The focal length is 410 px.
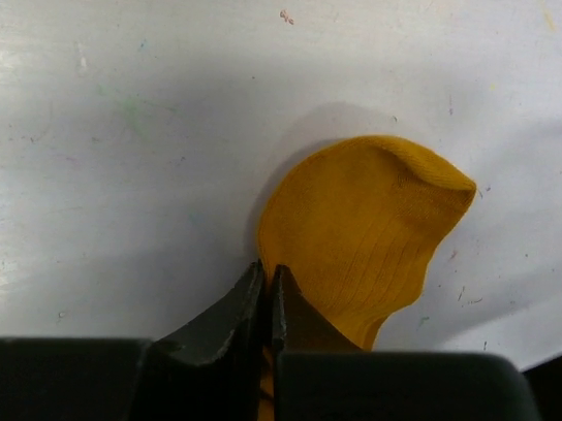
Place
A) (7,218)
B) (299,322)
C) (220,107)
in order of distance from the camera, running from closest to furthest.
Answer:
(299,322) < (7,218) < (220,107)

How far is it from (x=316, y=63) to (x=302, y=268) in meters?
0.080

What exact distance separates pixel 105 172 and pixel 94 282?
0.036 meters

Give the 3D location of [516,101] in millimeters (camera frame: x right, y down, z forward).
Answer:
(128, -59, 218)

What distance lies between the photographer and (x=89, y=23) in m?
0.117

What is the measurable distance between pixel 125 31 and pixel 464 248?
19.2cm

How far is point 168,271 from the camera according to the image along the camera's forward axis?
0.465 ft

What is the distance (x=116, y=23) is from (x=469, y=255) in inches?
7.99

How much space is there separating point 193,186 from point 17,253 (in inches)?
2.22

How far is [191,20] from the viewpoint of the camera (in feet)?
0.428

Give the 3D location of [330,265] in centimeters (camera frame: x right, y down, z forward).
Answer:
(2.0, 2.3, 16.8)

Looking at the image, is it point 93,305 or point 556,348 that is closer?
point 93,305

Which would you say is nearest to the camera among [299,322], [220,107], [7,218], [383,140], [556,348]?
[299,322]

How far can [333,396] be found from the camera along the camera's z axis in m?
0.032

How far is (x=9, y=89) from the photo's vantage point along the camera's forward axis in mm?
111

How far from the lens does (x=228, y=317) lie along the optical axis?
0.303 feet

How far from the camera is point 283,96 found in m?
0.151

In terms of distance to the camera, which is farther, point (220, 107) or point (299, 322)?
point (220, 107)

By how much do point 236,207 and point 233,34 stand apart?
0.059m

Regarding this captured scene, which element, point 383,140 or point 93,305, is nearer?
point 93,305

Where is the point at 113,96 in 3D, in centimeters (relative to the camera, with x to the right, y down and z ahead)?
(-5.1, -3.4, 12.3)

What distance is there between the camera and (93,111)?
12.2 cm

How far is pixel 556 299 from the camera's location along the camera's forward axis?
28.5 centimetres
